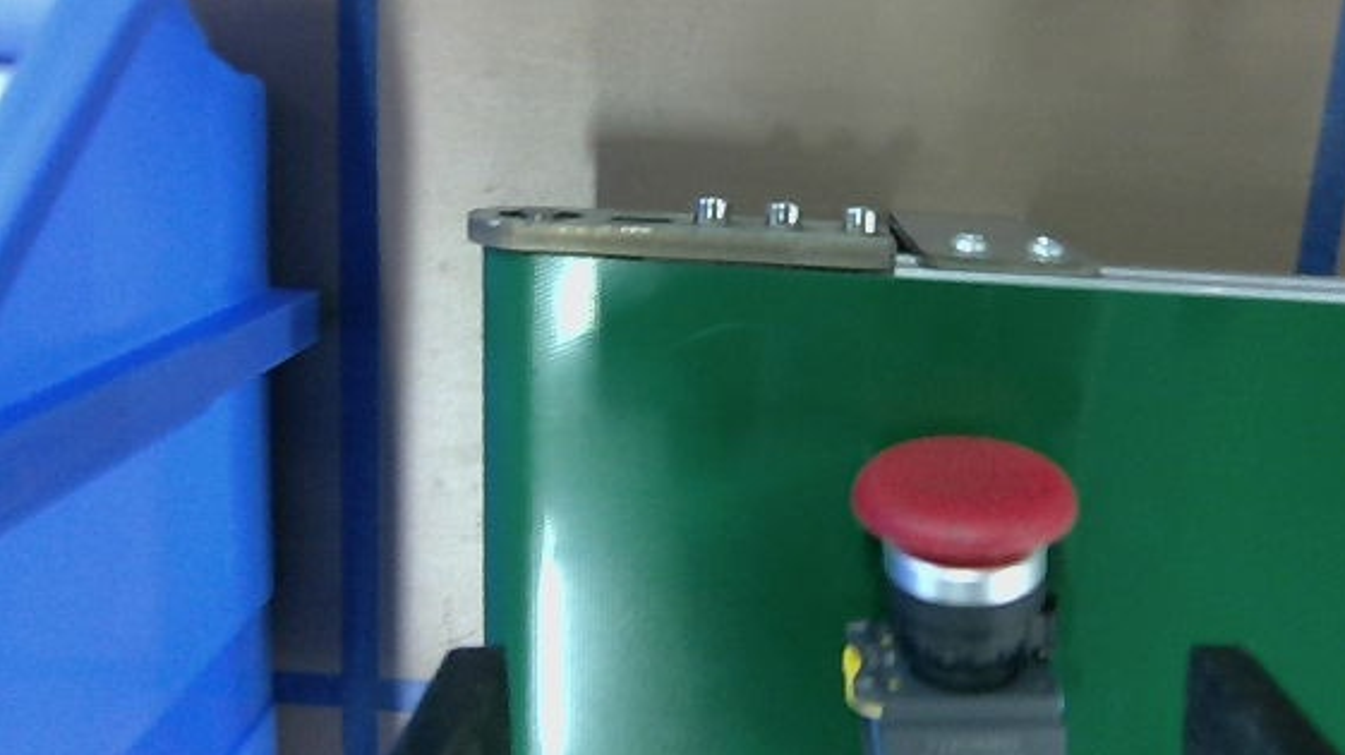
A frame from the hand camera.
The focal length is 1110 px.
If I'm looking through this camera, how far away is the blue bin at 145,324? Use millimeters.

~217mm.

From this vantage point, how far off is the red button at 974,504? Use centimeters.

~21.0cm.

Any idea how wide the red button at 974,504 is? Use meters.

~0.025m.

